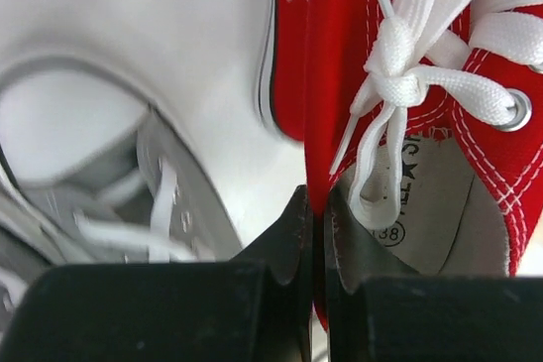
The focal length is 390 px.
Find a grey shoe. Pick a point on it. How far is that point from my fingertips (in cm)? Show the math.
Where the fingertips would meet: at (319, 195), depth ~ 14.9 cm
Grey shoe: at (117, 189), depth ~ 18.7 cm
Ahead = object depth - fingertip depth = 18.7 - 14.9 = 3.8 cm
Right of the fingertips ~ -9.8 cm
Down from the fingertips ~ 0.2 cm
Total distance = sqrt(ahead**2 + right**2 + down**2) = sqrt(3.8**2 + (-9.8)**2 + 0.2**2) = 10.5 cm
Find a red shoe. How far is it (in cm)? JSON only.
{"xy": [445, 167], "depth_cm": 12.7}
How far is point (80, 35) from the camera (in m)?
0.216
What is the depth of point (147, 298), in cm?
3.2
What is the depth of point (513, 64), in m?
0.101
